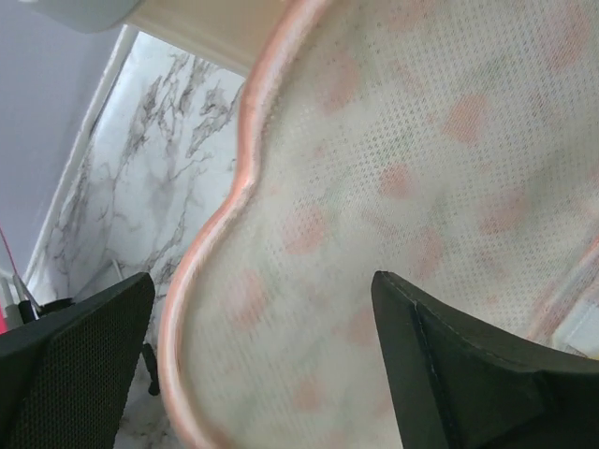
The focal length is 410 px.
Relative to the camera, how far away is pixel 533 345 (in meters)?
0.081

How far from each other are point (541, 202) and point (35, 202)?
1.903 feet

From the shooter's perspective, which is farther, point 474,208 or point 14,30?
point 14,30

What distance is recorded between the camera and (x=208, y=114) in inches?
14.50

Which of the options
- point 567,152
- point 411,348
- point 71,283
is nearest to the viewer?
point 411,348

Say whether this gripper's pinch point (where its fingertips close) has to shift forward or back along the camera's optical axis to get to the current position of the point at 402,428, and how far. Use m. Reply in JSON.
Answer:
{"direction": "back", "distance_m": 0.033}

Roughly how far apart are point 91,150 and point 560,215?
18.94 inches

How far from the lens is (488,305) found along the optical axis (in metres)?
0.229

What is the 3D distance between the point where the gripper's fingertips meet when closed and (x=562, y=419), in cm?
10.6

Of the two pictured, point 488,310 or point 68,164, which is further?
point 68,164

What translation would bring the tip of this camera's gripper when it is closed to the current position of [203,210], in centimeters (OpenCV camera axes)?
(-7.3, -3.3, 21.5)

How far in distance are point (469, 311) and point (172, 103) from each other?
324 millimetres

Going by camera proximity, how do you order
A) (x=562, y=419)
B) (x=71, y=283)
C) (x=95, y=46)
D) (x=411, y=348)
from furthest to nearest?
(x=71, y=283) > (x=95, y=46) > (x=411, y=348) > (x=562, y=419)

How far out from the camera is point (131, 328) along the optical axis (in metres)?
0.122

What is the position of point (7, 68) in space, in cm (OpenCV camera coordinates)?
(-31.3, -16.7, 41.8)

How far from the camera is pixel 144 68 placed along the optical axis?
42.9 centimetres

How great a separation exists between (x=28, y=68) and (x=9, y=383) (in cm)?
48.4

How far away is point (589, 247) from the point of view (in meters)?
0.206

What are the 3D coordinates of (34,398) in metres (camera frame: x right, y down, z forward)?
(-0.050, 0.033, 0.073)

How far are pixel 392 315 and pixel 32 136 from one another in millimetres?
518

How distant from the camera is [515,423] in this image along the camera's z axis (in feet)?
0.201

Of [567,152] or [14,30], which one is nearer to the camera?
[567,152]

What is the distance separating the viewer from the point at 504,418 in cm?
6.4

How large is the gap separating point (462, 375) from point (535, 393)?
0.023 metres

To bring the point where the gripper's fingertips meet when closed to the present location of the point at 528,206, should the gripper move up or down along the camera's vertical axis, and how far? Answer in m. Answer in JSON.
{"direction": "up", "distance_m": 0.030}

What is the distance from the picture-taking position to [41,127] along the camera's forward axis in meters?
0.479

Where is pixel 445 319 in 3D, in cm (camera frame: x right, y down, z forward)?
(3.4, 2.2, 9.6)
